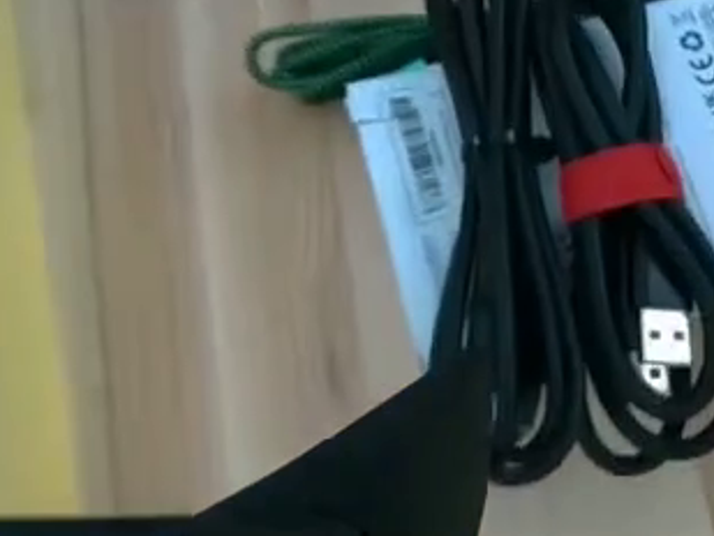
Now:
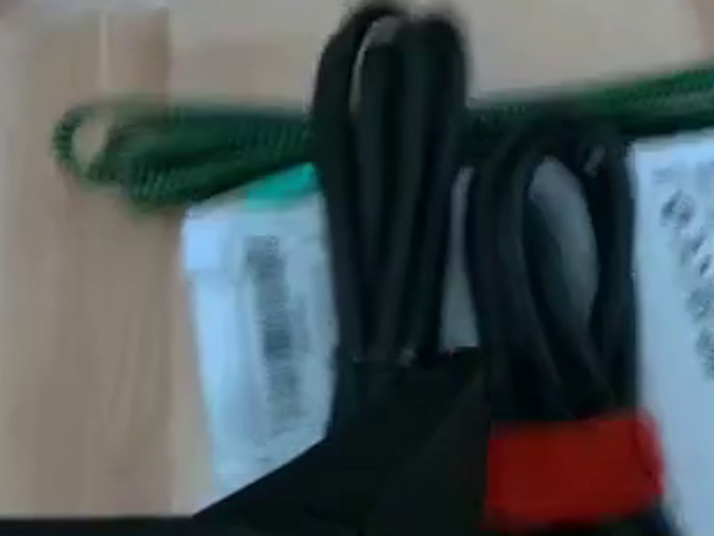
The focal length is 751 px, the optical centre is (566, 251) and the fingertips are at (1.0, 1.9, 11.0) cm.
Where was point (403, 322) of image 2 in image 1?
[506, 117]
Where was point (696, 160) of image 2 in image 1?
[702, 4]
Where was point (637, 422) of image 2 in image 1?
[661, 151]
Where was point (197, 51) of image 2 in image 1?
out of view
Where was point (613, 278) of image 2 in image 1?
[634, 61]
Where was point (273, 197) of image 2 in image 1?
[403, 73]
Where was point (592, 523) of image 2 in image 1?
[631, 207]
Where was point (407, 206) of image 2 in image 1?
[499, 45]
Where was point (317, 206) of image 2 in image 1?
[435, 73]
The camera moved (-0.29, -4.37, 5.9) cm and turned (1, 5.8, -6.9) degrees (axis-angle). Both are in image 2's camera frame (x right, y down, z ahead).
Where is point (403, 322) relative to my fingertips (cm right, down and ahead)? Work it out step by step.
Match in image 1: (506, 117)
Lens distortion: small
Corrected for the turn = (506, 117) rotated by (-1, -5.8, 6.9) degrees = (445, 118)
Parallax in y = 118 - 322 = -204 px
Pixels from centre = 118 - 251 = -133 px
Depth = (focal length * move down - pixels from centre * move ahead) / parallax = (751 * (-4.37) - (-133) * 5.9) / (-204) = (-3281.87 - (-784.7)) / (-204) = -2497.17 / (-204) = 12.2 cm
Right of the camera = (x - centre x) * depth / focal length = (403 - 566) * 12.2 / 751 = -2.6 cm
Down from the camera = (y - centre y) * depth / focal length = (322 - 251) * 12.2 / 751 = 1.2 cm
From the fingertips = (right, down, depth) - fingertips = (-2.6, 1.2, 12.2) - (1.0, 1.9, 11.0) = (-3.6, -0.7, 1.2) cm
Between the fingers? no
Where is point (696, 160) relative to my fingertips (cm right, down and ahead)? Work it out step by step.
Match in image 1: (702, 4)
Lens distortion: small
Corrected for the turn = (702, 4) rotated by (-1, -5.8, 6.9) degrees = (651, 35)
Parallax in y = 35 - 160 = -125 px
Pixels from centre = 35 - 251 = -216 px
Depth = (focal length * move down - pixels from centre * move ahead) / parallax = (751 * (-4.37) - (-216) * 5.9) / (-125) = (-3281.87 - (-1274.4)) / (-125) = -2007.47 / (-125) = 16.1 cm
Right of the camera = (x - centre x) * depth / focal length = (696 - 566) * 16.1 / 751 = 2.8 cm
Down from the camera = (y - centre y) * depth / focal length = (160 - 251) * 16.1 / 751 = -2.0 cm
From the fingertips = (right, down, depth) - fingertips = (2.8, -2.0, 16.1) - (1.0, 1.9, 11.0) = (1.8, -3.9, 5.1) cm
Between the fingers? no
